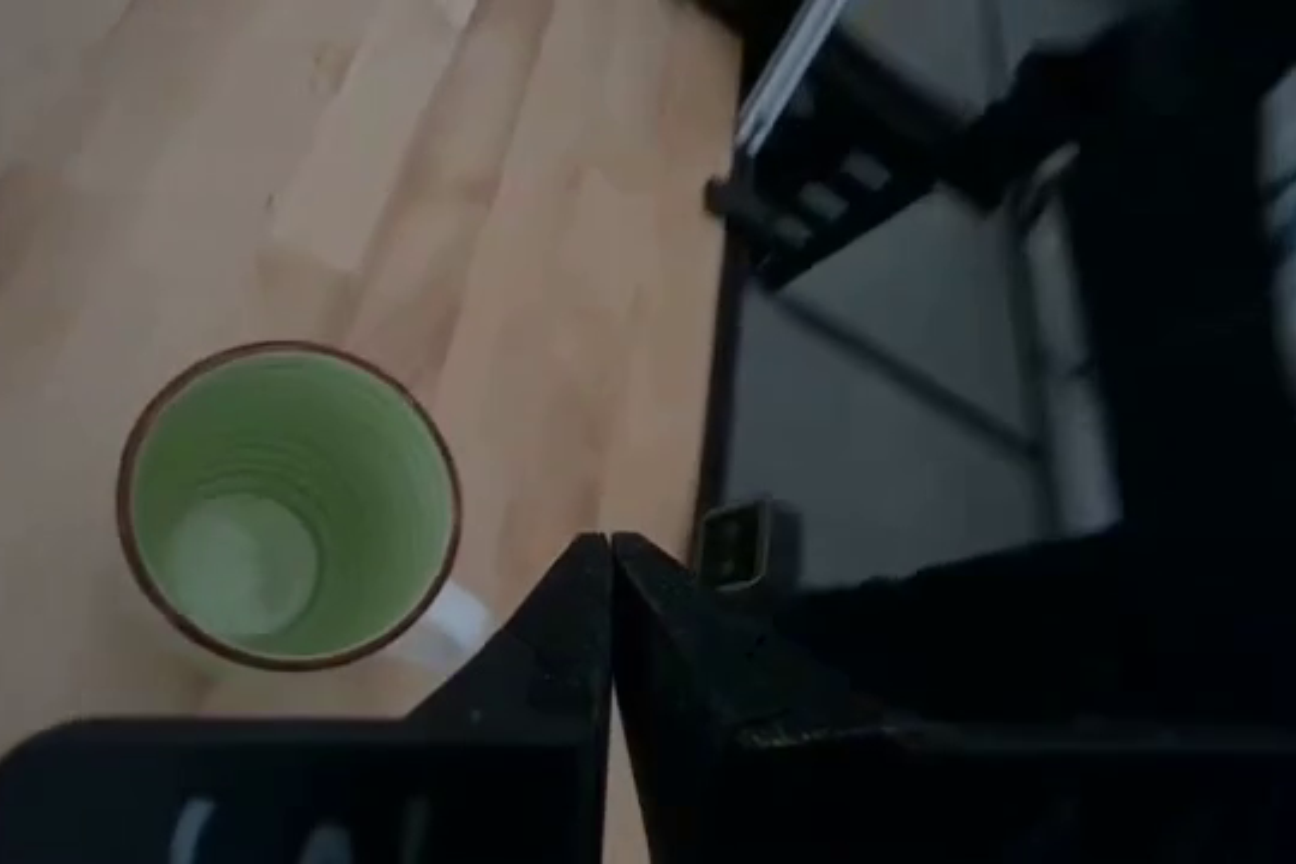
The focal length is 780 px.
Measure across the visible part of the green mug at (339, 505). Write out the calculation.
Physical size ≈ 8.7 cm
Edges: (118, 503), (459, 507)
Size in the image = √((459 - 118)² + (507 - 503)²) = 341 px
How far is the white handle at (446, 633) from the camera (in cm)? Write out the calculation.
Physical size ≈ 3.6 cm
Edges: (419, 664), (478, 600)
Size in the image = √((478 - 419)² + (664 - 600)²) = 87 px
Depth = focal length × physical size / size in the image = 780 × 3.6 / 87 = 32.3 cm
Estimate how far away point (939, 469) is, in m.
2.063
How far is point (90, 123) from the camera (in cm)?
31.8
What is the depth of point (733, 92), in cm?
56.8
